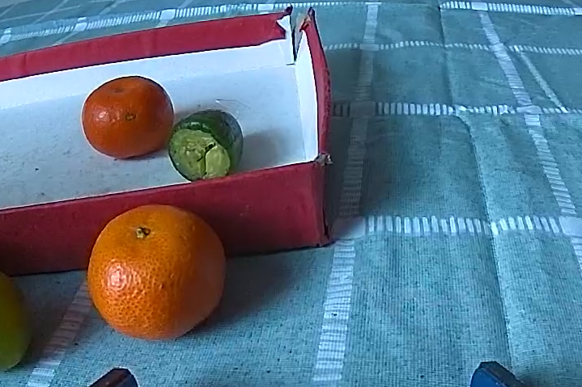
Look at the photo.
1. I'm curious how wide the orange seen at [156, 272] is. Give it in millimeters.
42 millimeters
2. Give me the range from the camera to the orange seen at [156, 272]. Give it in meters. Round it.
0.17 meters
